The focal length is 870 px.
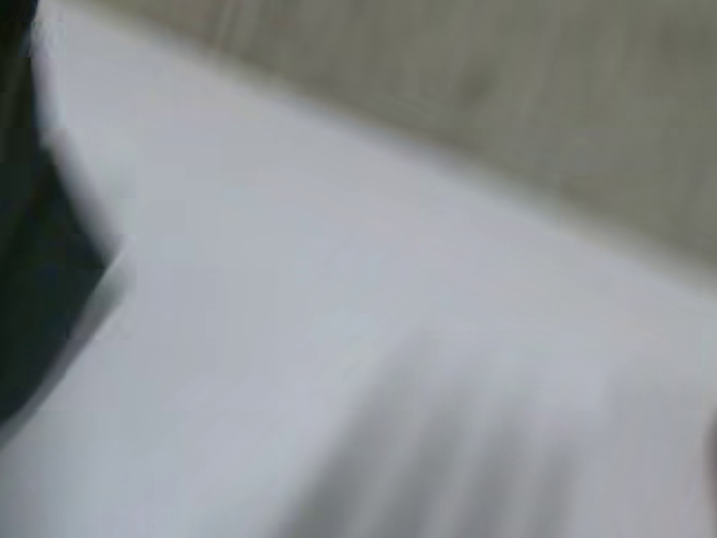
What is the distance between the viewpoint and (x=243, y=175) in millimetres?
563

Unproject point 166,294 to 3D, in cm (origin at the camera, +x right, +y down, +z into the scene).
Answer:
(-9.2, 1.2, 42.9)

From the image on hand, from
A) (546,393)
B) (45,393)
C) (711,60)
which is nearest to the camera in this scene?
(45,393)

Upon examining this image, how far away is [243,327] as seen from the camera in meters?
0.425

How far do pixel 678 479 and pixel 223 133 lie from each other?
14.54 inches

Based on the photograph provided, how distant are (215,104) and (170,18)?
11.6 cm

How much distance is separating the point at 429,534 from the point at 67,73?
16.80 inches

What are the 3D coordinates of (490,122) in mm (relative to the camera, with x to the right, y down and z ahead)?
(99, -109, 639)

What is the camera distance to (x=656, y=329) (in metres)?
0.556

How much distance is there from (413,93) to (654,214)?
0.656 ft

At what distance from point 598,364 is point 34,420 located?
0.309m

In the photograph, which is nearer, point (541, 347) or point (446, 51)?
point (541, 347)

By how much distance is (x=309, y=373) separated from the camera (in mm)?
412

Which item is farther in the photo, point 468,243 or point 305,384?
point 468,243

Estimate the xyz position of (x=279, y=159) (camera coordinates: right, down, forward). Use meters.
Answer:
(-0.053, -0.075, 0.594)

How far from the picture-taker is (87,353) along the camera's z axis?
37.2cm

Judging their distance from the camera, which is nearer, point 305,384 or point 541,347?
point 305,384

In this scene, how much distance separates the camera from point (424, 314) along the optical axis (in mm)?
489

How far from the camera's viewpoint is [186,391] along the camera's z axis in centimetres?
37.2

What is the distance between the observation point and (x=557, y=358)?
49.1cm

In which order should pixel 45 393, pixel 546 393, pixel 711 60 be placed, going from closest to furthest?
pixel 45 393
pixel 546 393
pixel 711 60

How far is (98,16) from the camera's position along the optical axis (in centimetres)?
71.6

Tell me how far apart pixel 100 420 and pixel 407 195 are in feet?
1.023
